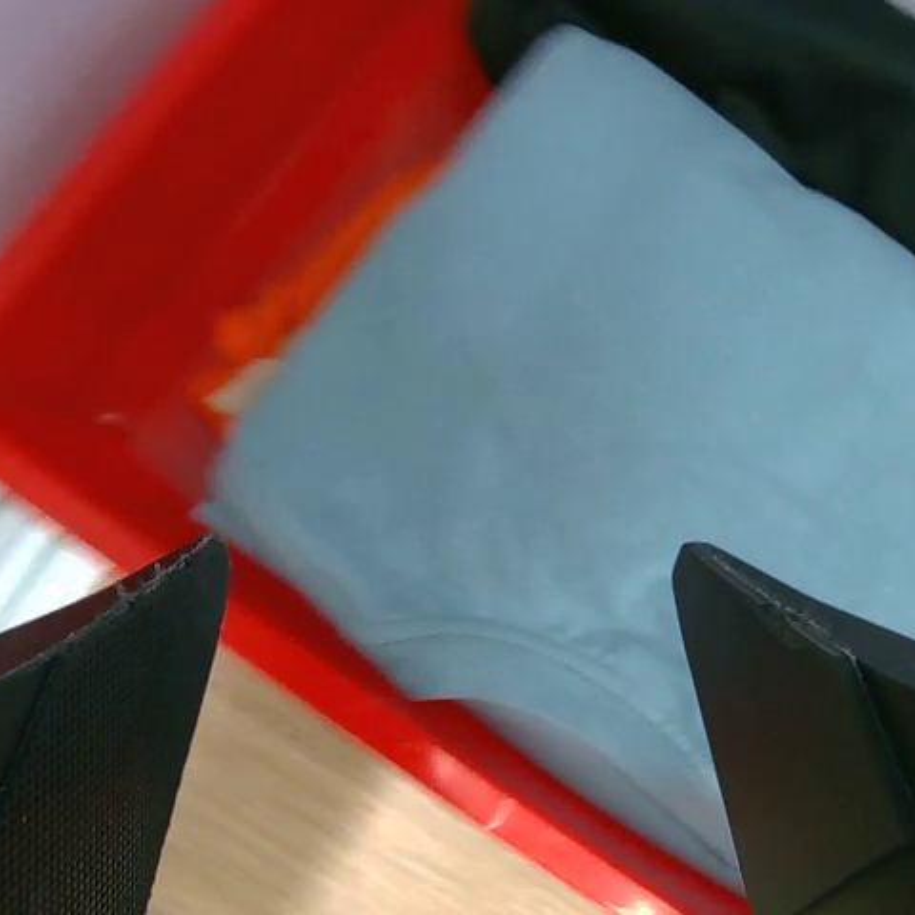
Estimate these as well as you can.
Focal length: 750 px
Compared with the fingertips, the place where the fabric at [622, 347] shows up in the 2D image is higher.
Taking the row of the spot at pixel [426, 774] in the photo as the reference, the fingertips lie above it.
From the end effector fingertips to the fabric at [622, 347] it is 0.131 meters.
